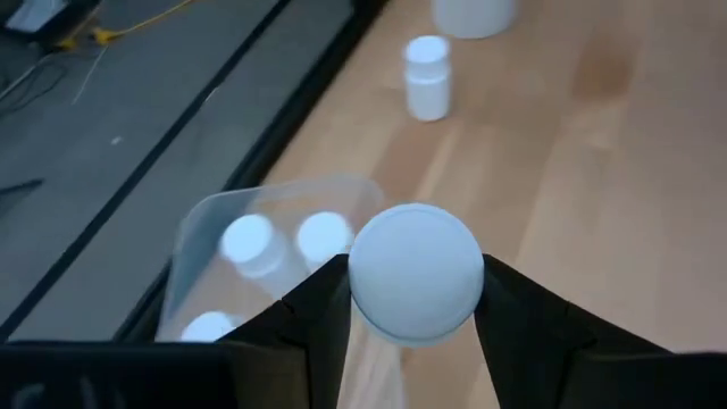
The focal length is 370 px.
Operator: Is point column 223, row 80 in front of point column 433, row 358, as seen from the camera? (yes/no)
Robot: no
Operator: Please compute the straight-line distance between point column 223, row 80 and point column 237, row 225. Reply in plain English.
Robot: I'd say 173.7 cm.
Operator: Who's closer to the camera, point column 237, row 225 or point column 532, row 361? Reply in plain English.
Robot: Point column 532, row 361.
Operator: Next: point column 508, row 376 or point column 69, row 308, which is closer to the camera? Reply in plain English.
Robot: Looks like point column 508, row 376.
Operator: Range to point column 68, row 286? Reply in plain English.
Robot: I'd say 131.4 cm.
Operator: Measure the straight-line distance from point column 433, row 358 to point column 508, row 376. Reply in plain English.
Robot: Straight line: 18.7 cm.
